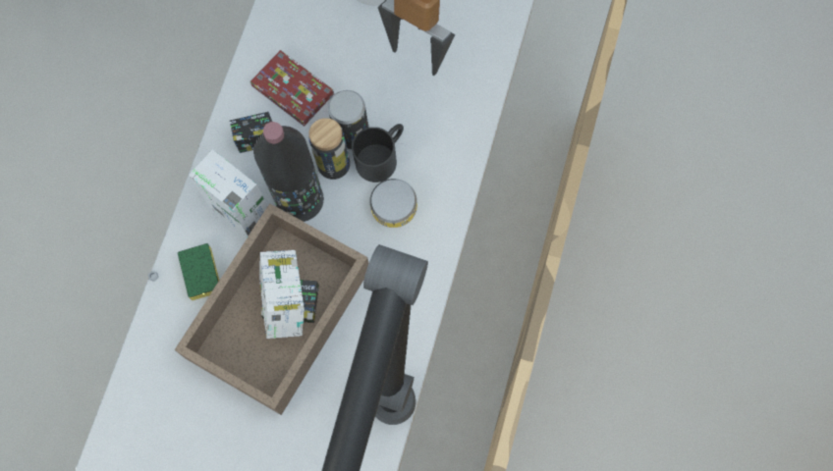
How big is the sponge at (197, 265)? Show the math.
Physical span ≈ 9.4 cm
Edge pixels: (193, 247), (205, 297)
Span in pixels = √((205 − 193)² + (297 − 247)²) = 51 px
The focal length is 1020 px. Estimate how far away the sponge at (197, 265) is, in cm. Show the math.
Distance = focal length × physical span / span in pixels = 1020 × 9.4 / 51 = 188.0 cm
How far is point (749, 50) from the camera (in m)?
2.793
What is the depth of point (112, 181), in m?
2.724
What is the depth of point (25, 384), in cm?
256.1
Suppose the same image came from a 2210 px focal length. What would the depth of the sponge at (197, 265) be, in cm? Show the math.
Distance = focal length × physical span / span in pixels = 2210 × 9.4 / 51 = 407.3 cm
